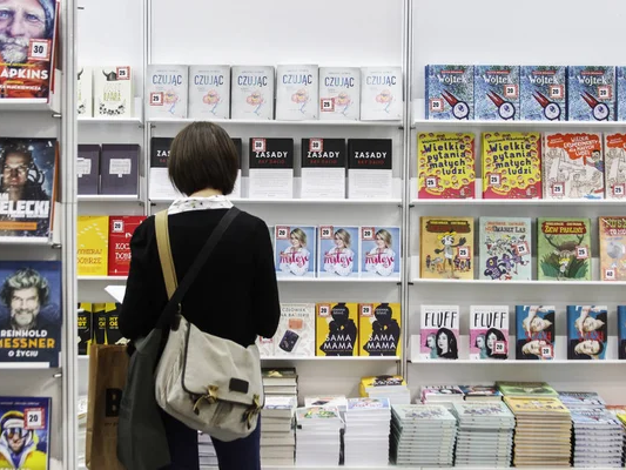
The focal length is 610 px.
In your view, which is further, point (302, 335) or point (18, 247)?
point (302, 335)

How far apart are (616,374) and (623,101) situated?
162cm

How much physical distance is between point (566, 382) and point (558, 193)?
1146 mm

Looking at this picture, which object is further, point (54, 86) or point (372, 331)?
point (372, 331)

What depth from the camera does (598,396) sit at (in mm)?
3602

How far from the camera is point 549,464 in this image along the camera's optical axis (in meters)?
3.29

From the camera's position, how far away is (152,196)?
3.49 meters

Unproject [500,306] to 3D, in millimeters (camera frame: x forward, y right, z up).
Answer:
(3609, 1107, -419)

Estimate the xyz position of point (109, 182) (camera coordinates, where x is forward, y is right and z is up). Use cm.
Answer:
(349, -117, 30)

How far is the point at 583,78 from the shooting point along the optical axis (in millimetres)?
3557

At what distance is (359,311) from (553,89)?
5.60ft

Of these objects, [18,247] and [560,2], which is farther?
[560,2]

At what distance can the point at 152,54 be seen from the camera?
362cm

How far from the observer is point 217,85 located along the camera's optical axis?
3.52 meters

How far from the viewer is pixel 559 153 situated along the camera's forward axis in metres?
3.58

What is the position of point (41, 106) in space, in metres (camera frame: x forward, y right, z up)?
(2.03, -0.91, 0.43)

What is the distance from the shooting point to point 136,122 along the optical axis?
11.7 ft

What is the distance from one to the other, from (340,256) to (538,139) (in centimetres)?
135

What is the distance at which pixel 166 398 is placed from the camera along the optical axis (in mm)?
1656

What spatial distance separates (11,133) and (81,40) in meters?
1.70

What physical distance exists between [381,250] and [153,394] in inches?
81.9
